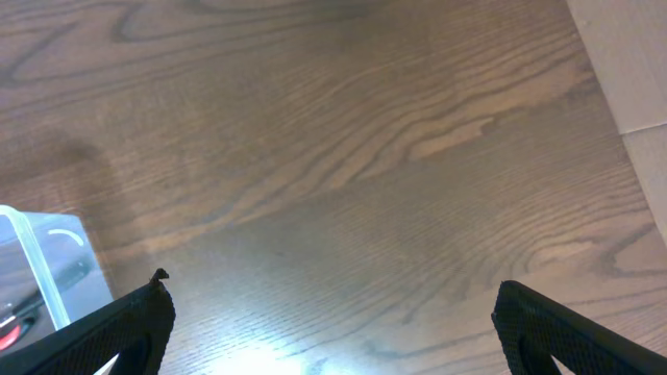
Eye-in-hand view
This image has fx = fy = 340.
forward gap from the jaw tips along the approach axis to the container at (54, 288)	15.1cm
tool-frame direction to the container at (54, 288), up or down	down
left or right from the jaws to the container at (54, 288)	left
